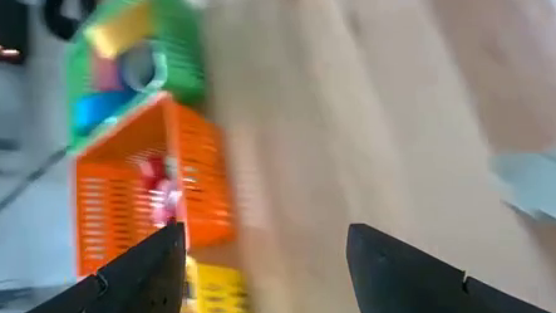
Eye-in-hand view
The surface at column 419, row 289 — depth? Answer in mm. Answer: 75
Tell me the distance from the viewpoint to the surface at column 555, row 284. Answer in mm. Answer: 179
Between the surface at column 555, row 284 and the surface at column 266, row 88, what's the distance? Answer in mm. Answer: 201
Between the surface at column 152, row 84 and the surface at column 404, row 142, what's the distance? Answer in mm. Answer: 199
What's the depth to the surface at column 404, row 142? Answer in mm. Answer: 228
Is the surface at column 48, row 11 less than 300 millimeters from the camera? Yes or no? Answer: no
